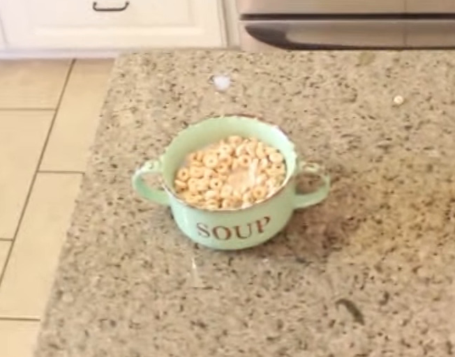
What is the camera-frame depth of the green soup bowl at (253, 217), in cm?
120.0
